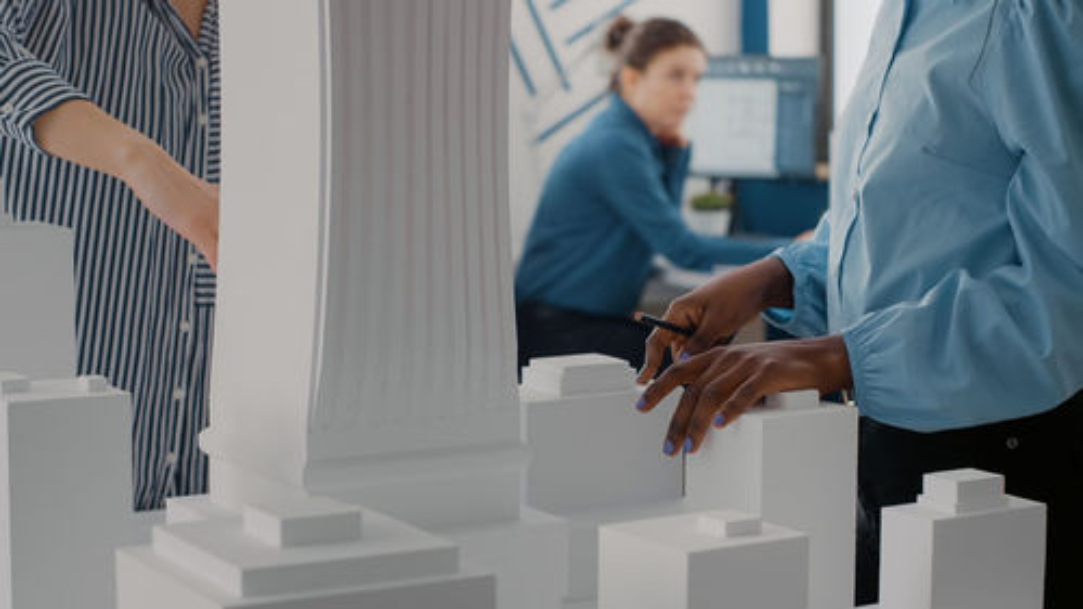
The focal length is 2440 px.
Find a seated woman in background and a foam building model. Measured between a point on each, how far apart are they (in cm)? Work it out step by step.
Seated woman in background: at (620, 204), depth ≈ 463.1 cm
Foam building model: at (594, 456), depth ≈ 246.0 cm
Gap in the image plane ≈ 35.5 cm
Depth gap = 463.1 − 246.0 = 217.1 cm
Straight-line distance = √(gap in the image plane² + depth gap²) = √(35.5² + 217.1²) = 220.0 cm
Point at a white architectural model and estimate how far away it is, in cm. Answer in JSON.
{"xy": [299, 564], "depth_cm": 217.8}
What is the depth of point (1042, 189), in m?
2.59
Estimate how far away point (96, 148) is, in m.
2.59
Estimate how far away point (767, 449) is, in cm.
240.9
